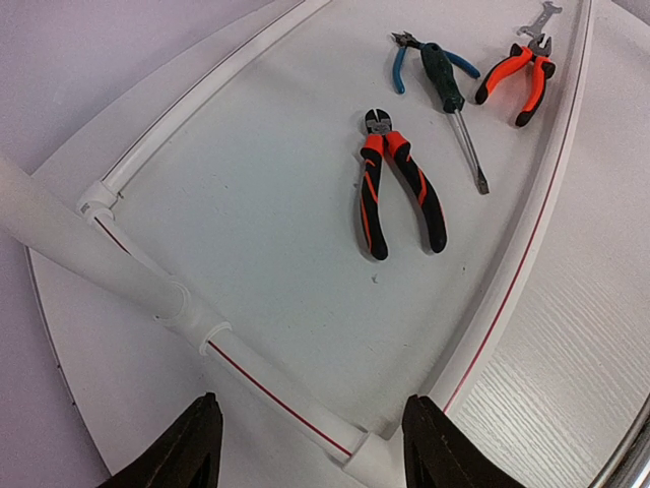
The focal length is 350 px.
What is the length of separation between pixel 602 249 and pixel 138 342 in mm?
430

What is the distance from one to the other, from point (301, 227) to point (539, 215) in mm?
216

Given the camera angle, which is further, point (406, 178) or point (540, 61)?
point (540, 61)

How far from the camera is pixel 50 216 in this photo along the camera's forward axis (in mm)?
121

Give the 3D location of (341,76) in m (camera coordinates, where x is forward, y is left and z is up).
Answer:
(0.375, -0.031, 0.189)

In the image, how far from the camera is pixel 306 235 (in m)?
0.294

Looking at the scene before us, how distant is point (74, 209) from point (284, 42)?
0.353 meters

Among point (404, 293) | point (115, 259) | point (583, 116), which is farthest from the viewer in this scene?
point (583, 116)

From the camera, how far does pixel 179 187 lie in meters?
0.339

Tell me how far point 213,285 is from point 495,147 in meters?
0.294

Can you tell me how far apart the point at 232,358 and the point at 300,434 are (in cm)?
7.5

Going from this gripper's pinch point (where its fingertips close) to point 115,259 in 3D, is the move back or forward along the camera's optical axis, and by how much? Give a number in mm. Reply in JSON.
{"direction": "forward", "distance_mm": 74}

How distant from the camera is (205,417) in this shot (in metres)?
0.079

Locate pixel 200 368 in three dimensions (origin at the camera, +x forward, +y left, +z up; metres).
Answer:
(0.257, 0.093, -0.104)

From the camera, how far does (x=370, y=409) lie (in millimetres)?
227

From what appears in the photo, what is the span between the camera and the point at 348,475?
0.193 m

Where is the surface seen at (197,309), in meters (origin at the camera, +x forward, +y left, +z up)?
(0.242, 0.086, -0.052)

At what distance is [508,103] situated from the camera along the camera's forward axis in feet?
1.070

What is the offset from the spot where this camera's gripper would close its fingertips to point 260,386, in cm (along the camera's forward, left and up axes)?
(12.8, 3.7, -4.8)

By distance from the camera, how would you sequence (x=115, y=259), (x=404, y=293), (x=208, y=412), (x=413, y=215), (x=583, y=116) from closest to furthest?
(x=208, y=412) < (x=115, y=259) < (x=404, y=293) < (x=413, y=215) < (x=583, y=116)

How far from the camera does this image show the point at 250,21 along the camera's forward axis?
468 millimetres

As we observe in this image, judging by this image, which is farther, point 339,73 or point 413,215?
point 339,73

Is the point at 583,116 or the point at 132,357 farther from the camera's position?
the point at 583,116

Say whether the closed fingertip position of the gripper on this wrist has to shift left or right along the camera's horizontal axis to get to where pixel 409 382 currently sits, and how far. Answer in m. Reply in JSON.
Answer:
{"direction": "right", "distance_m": 0.069}

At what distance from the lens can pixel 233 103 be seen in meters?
0.383

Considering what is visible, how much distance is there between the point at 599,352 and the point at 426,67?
33.4 centimetres

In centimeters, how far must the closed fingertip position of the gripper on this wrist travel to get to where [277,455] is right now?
16.9
